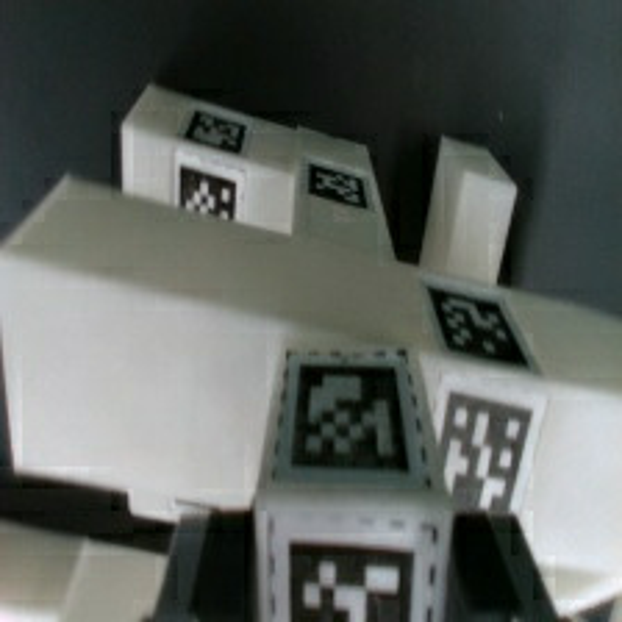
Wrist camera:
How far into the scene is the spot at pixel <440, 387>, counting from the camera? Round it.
10 cm
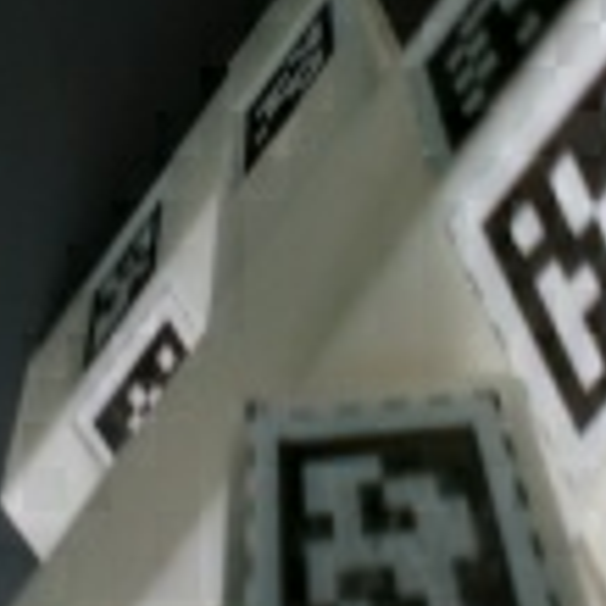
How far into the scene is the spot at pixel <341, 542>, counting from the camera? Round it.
7 cm
